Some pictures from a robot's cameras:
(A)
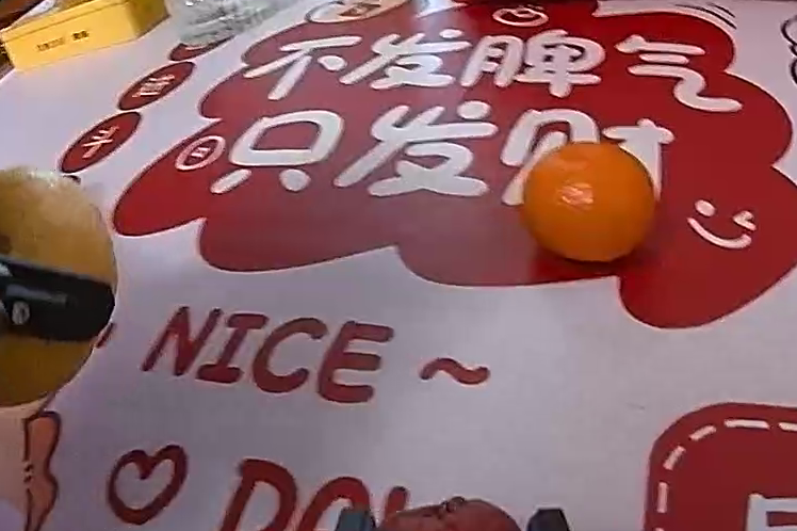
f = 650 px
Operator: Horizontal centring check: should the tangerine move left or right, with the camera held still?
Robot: left
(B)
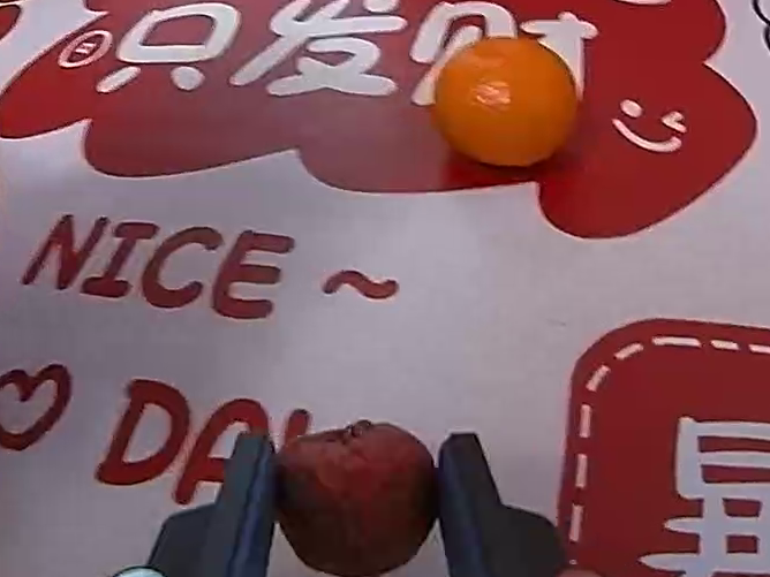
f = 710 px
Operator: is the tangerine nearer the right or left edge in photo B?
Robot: right
